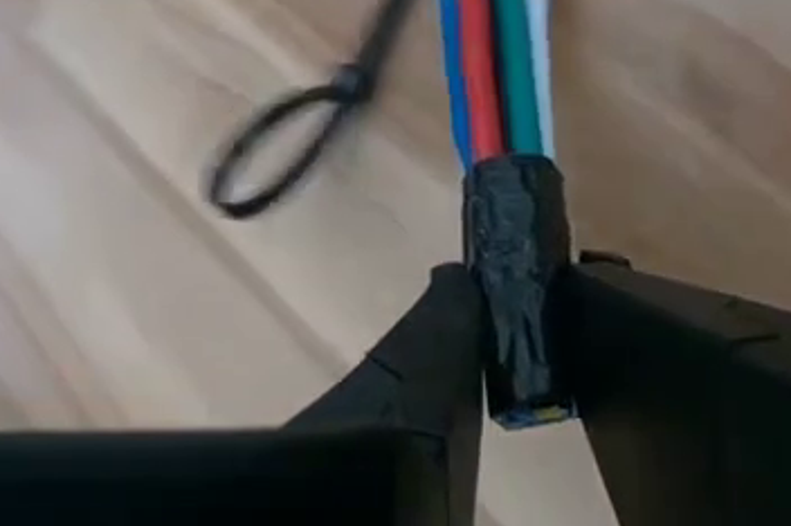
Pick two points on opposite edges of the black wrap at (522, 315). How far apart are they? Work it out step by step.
Actual size ≈ 3.7 cm
Edges: (510, 155), (531, 422)
Apparent size = √((531 - 510)² + (422 - 155)²) = 268 px
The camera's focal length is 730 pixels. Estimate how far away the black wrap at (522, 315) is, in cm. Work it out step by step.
Depth = focal length × actual size / apparent size = 730 × 3.7 / 268 = 10.1 cm
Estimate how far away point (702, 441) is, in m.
0.064
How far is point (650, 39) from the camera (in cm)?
12.3
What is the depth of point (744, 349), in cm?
6.1
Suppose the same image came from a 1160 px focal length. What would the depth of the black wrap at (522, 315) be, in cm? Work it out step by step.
Depth = focal length × actual size / apparent size = 1160 × 3.7 / 268 = 16.0 cm
